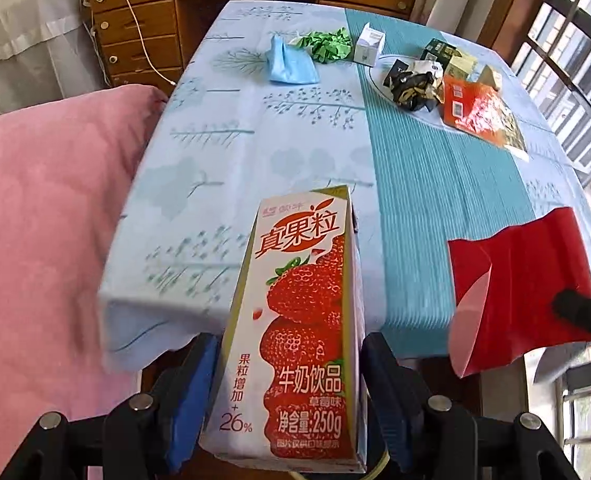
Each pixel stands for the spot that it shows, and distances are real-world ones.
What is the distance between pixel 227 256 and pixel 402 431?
0.711ft

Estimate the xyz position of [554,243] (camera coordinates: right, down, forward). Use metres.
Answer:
(0.170, -0.001, 0.162)

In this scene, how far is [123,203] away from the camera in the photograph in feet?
1.554

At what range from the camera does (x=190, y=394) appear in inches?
3.20

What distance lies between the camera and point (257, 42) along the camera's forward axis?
45.1 cm

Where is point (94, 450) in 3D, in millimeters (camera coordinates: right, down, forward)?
(-52, 53, 57)

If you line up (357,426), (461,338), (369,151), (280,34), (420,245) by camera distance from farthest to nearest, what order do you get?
(280,34), (369,151), (420,245), (461,338), (357,426)

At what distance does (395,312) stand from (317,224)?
0.497 ft

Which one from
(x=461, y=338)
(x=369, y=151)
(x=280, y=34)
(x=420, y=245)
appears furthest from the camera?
(x=280, y=34)

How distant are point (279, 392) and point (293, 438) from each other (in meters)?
0.016

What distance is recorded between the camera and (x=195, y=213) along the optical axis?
28.2 cm

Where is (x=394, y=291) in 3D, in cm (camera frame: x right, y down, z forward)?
(8.4, 4.3, 26.4)

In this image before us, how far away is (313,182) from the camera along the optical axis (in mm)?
312

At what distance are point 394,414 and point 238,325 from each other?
0.206ft

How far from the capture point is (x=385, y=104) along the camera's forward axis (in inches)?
15.41

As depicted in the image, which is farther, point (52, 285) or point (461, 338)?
point (52, 285)

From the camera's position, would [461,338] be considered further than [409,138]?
No

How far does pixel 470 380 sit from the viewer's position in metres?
0.817

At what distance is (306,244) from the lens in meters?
0.134

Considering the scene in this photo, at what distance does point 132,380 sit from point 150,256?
33.7cm

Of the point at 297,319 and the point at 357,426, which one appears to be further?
the point at 297,319

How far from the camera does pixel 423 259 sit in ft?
0.926

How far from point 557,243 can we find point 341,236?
0.156 metres
